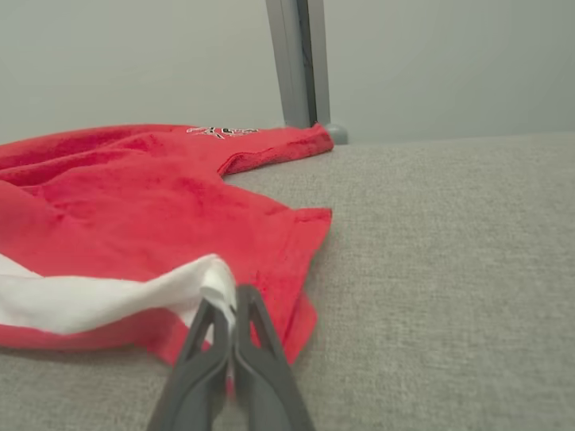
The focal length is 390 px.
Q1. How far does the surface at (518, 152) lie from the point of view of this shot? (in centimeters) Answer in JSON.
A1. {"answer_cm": 23.3}

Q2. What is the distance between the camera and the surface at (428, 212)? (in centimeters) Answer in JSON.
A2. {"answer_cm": 19.8}

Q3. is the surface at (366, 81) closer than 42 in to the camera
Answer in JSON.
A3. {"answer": true}

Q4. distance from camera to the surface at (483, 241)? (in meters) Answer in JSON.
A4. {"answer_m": 0.175}

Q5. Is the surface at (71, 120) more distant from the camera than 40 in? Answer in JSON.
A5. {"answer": false}

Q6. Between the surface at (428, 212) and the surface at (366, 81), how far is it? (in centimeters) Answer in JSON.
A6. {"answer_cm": 39.3}

